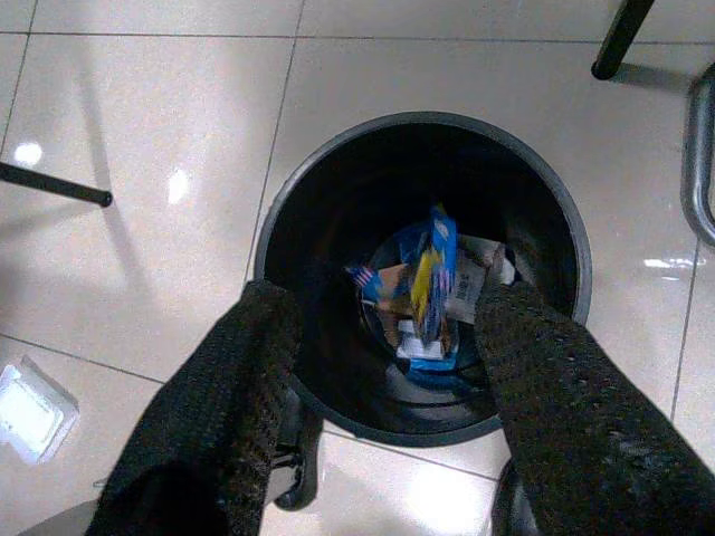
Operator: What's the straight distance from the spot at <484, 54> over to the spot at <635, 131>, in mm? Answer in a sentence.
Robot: The spot at <635, 131> lies at a distance from the spot at <484, 54> of about 214 millimeters.
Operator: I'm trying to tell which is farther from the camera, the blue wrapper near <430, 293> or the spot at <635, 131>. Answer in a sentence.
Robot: Between the spot at <635, 131> and the blue wrapper near <430, 293>, the one that lies farther from the camera is the spot at <635, 131>.
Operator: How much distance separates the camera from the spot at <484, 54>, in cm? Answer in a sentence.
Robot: From where the picture was taken, the spot at <484, 54> is about 60.5 centimeters away.
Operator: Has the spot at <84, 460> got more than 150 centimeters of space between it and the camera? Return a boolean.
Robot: False
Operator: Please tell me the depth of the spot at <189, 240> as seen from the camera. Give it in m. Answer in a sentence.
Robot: From where the picture was taken, the spot at <189, 240> is about 0.694 meters away.
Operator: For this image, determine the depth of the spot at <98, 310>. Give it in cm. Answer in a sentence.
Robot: Relative to the camera, the spot at <98, 310> sits at a depth of 72.8 centimeters.
